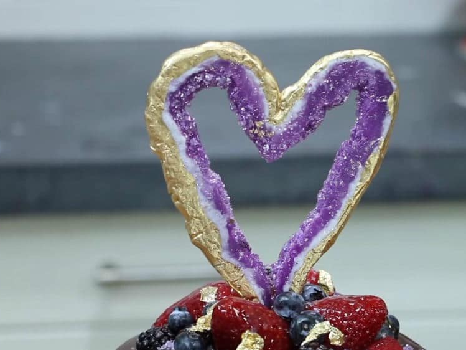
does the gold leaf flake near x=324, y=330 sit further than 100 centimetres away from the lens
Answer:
No.
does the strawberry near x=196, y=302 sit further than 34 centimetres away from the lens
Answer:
Yes.
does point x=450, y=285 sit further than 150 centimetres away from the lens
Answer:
No.
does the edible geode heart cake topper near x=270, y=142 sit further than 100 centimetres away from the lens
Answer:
No.
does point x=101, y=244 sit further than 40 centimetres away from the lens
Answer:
Yes.
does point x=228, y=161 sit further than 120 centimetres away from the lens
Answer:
No.
